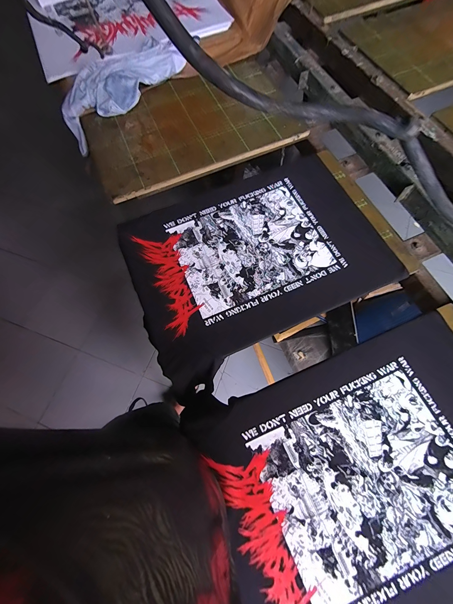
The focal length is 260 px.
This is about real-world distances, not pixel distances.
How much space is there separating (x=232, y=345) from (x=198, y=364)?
0.08 m

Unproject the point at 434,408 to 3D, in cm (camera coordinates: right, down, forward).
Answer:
(37.2, 19.1, 46.2)

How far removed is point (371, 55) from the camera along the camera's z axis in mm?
822

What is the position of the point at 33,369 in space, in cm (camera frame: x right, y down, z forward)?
(-105.7, 37.2, 141.4)

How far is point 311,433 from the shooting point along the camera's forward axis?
1.495 ft

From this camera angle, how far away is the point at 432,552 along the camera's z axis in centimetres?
38.8

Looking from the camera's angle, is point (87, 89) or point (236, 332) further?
point (87, 89)

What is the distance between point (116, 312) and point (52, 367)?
1.471 feet

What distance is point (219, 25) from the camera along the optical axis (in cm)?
89.7

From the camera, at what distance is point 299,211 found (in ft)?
2.06

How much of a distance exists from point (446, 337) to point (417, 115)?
1.901 feet

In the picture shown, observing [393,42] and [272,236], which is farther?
[393,42]

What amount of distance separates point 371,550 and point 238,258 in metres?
0.55

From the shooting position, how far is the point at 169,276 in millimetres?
575

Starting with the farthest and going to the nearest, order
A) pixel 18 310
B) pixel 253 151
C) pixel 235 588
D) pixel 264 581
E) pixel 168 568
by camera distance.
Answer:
pixel 18 310 → pixel 253 151 → pixel 264 581 → pixel 235 588 → pixel 168 568

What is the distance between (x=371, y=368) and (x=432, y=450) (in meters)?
0.15

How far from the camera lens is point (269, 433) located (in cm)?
46.0

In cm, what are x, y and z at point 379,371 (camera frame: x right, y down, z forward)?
(29.1, 13.1, 49.0)

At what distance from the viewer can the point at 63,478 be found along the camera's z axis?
0.752ft

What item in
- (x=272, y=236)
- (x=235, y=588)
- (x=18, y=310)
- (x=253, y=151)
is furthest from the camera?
(x=18, y=310)

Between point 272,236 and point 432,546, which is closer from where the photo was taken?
point 432,546

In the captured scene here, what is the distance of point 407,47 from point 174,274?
106.4 centimetres

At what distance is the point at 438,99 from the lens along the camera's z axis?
2.481 feet
